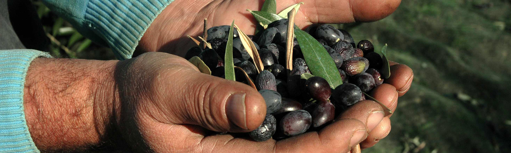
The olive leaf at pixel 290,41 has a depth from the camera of 32 cm.
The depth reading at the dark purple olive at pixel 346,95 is 30 cm.
